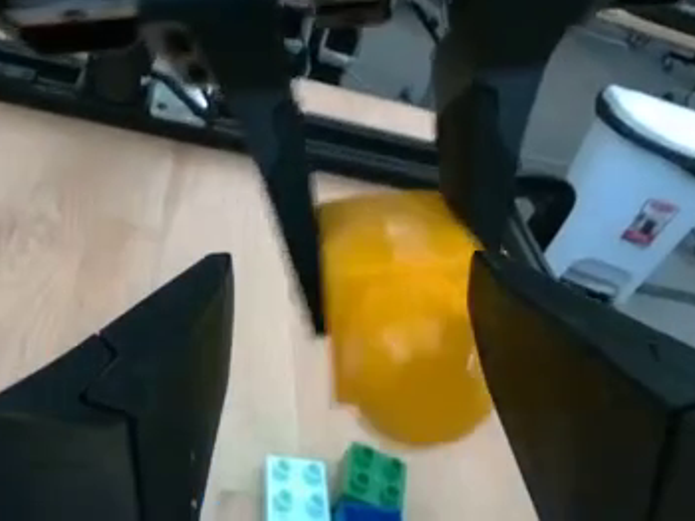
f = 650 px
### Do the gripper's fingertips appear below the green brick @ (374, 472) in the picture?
no

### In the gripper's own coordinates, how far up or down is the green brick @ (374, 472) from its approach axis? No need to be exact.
down by 0.20 m

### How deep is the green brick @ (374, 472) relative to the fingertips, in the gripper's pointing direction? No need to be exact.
0.15 m

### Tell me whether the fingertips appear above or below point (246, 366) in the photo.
above

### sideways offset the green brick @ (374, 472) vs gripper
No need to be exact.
right by 0.03 m

